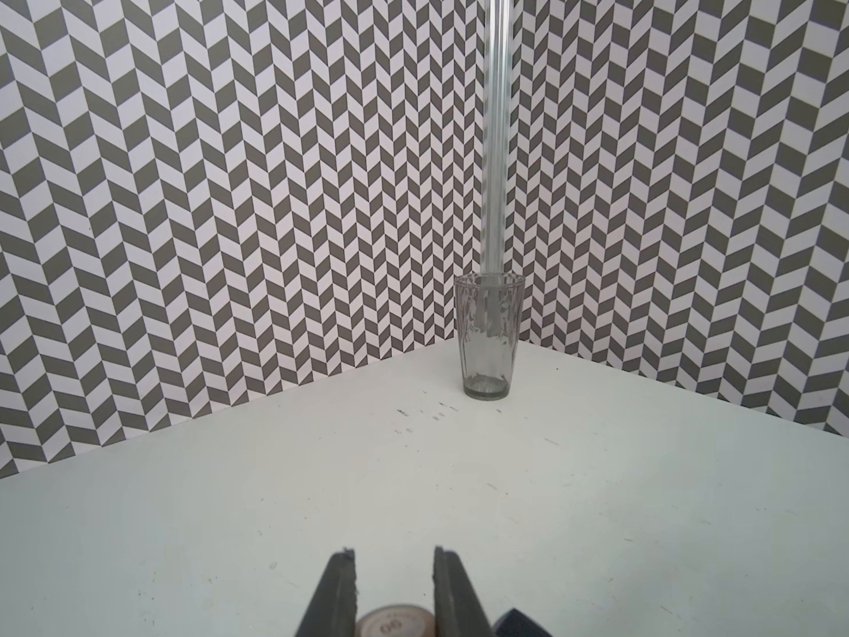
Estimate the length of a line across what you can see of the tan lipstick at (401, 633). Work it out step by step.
Actual size ≈ 1.5 cm
Edges: (354, 633), (435, 633)
Size in pixels = 435 - 354 = 81 px
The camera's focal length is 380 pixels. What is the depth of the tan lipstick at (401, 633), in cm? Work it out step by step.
Distance from the camera = focal length · actual size / size in pixels = 380 · 1.5 / 81 = 7.0 cm
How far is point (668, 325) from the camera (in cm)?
53.3
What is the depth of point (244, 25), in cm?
44.7
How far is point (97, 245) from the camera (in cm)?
42.2
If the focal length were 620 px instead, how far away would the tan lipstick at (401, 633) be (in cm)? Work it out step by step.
Distance from the camera = focal length · actual size / size in pixels = 620 · 1.5 / 81 = 11.5 cm
